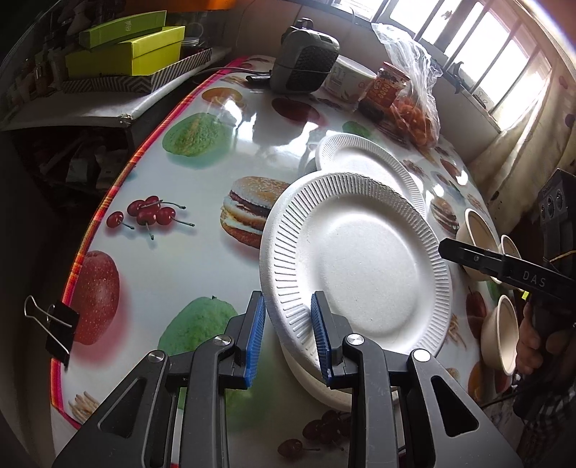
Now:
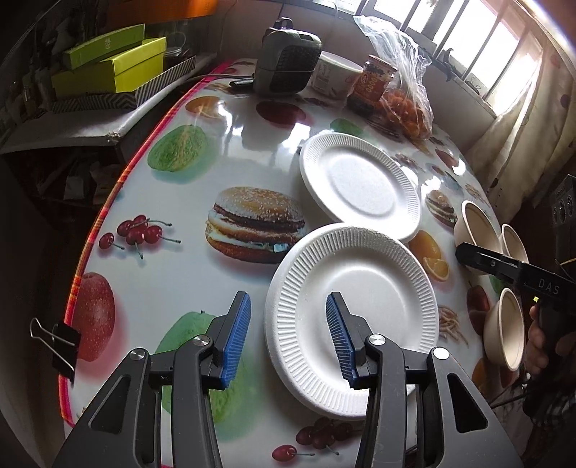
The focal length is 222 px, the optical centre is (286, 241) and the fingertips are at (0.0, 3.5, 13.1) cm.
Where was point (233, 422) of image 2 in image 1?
[241, 414]
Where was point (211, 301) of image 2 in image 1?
[223, 287]
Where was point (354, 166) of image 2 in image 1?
[365, 167]
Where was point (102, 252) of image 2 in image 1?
[109, 231]
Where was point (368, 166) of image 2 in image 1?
[378, 169]
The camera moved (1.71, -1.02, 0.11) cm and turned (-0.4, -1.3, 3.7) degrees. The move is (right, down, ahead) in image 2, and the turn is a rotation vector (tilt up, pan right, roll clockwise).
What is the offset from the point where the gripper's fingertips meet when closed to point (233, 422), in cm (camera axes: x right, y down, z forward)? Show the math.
Same point in image 1: (241, 414)
Lens distortion: too large to triangulate
Estimated depth ≈ 12.1 cm
Right of the camera ≈ -4.0 cm
Down from the camera ≈ 13.5 cm
Offset = (right, down, depth) - fingertips = (-4.0, 13.5, 12.1) - (0.0, 3.5, 13.1) = (-4.0, 10.0, -1.0) cm
Between the fingers? no
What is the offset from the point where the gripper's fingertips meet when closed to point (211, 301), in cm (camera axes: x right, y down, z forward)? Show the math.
Same point in image 1: (223, 287)
Lens distortion: too large to triangulate
Estimated depth ≈ 16.3 cm
Right of the camera ≈ -5.9 cm
Down from the camera ≈ 4.7 cm
Offset = (right, down, depth) - fingertips = (-5.9, 4.7, 16.3) - (0.0, 3.5, 13.1) = (-5.9, 1.2, 3.2) cm
Between the fingers? no
